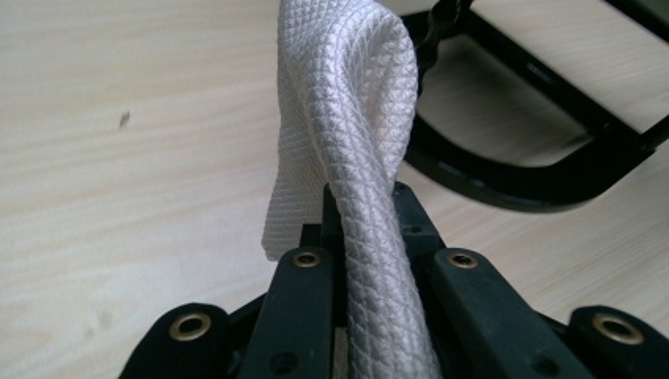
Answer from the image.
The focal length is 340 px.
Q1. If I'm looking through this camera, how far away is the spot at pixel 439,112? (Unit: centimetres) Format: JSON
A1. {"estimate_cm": 32.1}

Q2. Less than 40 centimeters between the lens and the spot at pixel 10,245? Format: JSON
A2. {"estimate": true}

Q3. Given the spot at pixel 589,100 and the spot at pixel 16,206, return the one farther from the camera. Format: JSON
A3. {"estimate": "spot at pixel 589,100"}

